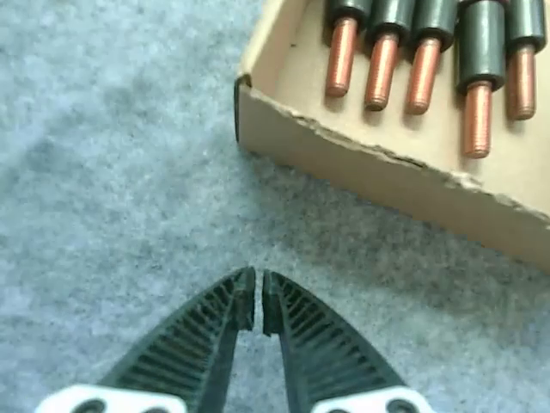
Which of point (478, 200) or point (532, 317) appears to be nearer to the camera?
point (478, 200)

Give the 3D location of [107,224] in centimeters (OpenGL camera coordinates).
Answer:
(-6.4, -0.6, -14.0)

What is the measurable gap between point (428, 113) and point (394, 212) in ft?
0.15

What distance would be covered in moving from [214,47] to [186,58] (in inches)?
0.50

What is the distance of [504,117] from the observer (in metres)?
0.17

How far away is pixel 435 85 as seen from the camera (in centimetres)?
16.9

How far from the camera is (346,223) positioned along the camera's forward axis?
0.499ft

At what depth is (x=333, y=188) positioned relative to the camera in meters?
0.15

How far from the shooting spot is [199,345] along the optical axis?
9.2 cm

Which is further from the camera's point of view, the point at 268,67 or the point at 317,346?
the point at 268,67

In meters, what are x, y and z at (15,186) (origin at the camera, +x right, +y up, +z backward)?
(-0.097, 0.007, -0.139)

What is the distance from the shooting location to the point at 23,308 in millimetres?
131

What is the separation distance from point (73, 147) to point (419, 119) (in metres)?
0.14

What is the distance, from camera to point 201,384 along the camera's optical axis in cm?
8.0

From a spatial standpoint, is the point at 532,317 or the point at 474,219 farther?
the point at 532,317

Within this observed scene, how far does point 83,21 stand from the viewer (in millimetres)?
155

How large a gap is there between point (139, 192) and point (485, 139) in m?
0.14

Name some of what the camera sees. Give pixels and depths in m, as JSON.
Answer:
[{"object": "box", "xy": [387, 181], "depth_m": 0.125}]
